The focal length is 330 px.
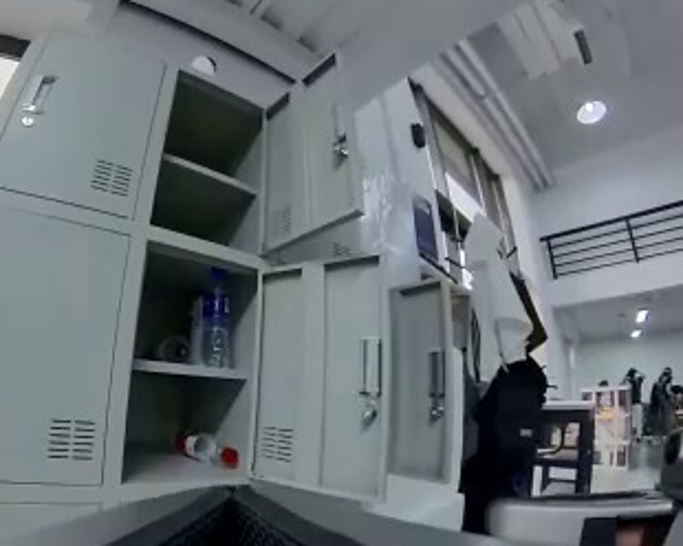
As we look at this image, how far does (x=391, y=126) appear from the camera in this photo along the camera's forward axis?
100.63 inches

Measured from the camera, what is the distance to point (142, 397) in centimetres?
71.0

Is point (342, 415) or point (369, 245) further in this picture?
point (369, 245)

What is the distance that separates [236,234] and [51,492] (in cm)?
69.6

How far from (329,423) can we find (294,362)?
13.1 cm

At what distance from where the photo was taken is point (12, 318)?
318mm

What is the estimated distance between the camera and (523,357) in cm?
145.8

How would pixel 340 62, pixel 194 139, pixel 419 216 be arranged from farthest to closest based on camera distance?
pixel 419 216 > pixel 194 139 > pixel 340 62

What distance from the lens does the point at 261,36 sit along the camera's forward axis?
5.131ft

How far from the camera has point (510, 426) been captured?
1377 millimetres

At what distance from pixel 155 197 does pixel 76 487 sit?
0.68 metres

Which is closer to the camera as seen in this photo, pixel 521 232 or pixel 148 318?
pixel 148 318

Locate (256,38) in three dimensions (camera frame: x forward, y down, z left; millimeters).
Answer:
(1534, -1214, 351)

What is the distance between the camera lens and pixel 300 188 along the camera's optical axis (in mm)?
671

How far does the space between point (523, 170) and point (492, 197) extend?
4.453 feet

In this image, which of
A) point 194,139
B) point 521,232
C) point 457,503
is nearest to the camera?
point 194,139

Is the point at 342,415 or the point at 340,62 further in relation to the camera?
the point at 340,62

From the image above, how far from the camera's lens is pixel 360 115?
225.7 cm

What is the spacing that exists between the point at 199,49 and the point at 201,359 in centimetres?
151.9

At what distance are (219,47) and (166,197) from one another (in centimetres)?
122.7

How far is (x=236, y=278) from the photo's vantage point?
2.476ft

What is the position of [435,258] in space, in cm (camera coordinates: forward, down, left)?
(240.6, -10.3, -64.6)

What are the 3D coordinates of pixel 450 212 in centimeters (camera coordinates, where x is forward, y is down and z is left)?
(367.3, -64.0, -115.5)
